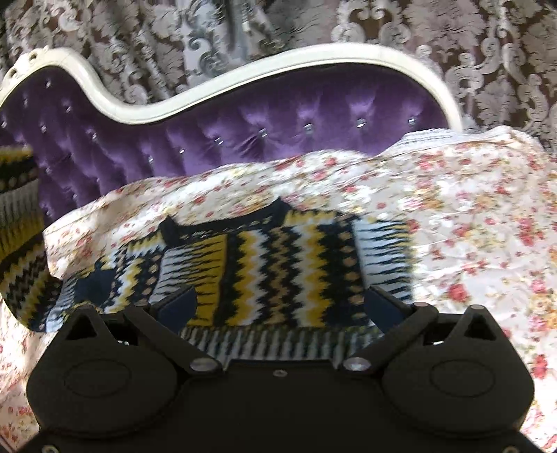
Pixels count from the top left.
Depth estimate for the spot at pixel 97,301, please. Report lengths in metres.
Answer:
0.254 m
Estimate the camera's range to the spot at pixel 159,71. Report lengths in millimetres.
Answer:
510 mm
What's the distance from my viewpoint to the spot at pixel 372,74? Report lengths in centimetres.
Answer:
37.2 cm
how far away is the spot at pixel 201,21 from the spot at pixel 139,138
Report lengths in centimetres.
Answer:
30.1 cm
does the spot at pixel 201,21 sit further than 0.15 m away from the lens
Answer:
yes
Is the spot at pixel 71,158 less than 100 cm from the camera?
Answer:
yes
